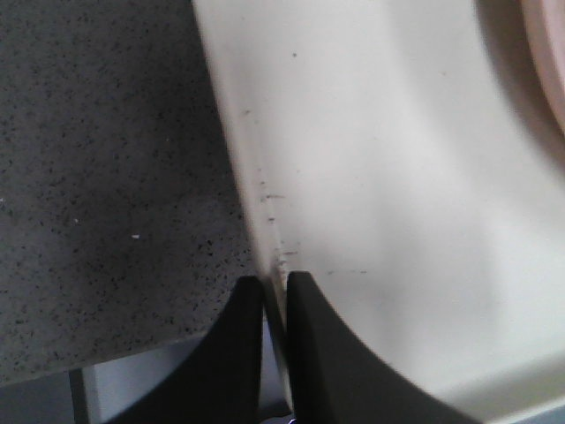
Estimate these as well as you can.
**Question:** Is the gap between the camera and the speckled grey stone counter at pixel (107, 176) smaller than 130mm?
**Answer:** No.

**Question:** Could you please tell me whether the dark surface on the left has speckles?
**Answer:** Yes, it does.

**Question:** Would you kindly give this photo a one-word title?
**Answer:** Countertop

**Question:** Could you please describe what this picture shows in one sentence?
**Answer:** A close-up view shows a smooth white object with a raised rim on a dark speckled surface, with part of a pink object at the upper right and a dark gripper tip at the bottom.

